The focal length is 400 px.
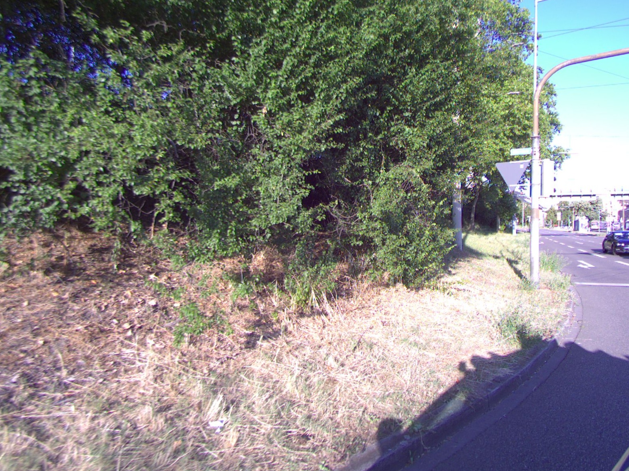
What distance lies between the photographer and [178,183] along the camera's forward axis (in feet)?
12.4

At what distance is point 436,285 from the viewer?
7227mm

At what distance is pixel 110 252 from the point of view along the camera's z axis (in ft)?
16.3

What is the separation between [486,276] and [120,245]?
855cm

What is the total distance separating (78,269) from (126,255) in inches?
22.9

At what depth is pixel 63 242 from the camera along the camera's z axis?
5.01 metres

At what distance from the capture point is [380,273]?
6.48 meters

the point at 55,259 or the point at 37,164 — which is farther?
the point at 55,259

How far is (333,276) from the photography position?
6135 millimetres

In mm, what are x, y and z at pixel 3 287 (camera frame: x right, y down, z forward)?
(-3015, 484, 4090)

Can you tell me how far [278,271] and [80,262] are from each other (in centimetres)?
226

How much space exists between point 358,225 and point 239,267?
6.39 feet

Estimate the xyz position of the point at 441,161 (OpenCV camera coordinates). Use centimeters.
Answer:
(216, -121, 666)

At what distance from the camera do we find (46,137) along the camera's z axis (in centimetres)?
340

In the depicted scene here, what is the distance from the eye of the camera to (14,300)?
3942mm

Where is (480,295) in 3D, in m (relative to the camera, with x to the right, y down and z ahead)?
(3.17, 1.09, 7.45)

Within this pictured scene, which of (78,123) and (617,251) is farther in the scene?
(617,251)

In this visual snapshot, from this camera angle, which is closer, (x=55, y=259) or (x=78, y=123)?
(x=78, y=123)

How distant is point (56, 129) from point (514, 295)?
7.79 metres

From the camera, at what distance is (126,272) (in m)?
4.78

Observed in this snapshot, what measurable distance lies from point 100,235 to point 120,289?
1.30 meters

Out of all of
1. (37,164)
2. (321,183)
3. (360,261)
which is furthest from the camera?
(360,261)

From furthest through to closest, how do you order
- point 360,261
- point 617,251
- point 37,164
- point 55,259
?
point 617,251 → point 360,261 → point 55,259 → point 37,164
